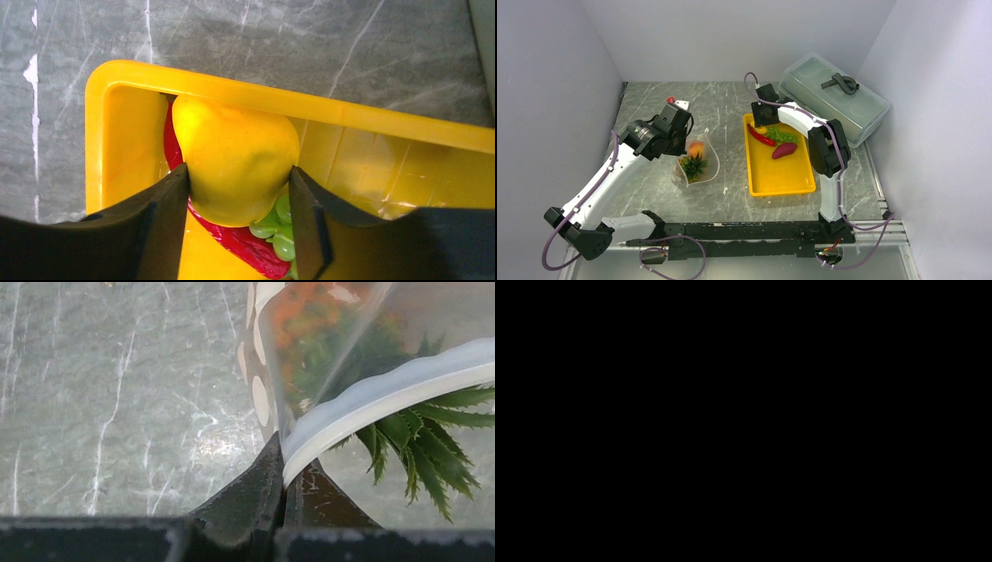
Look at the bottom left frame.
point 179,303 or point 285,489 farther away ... point 179,303
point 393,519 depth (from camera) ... 39.7 centimeters
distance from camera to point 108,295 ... 38.9 centimeters
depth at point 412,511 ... 39.0 centimeters
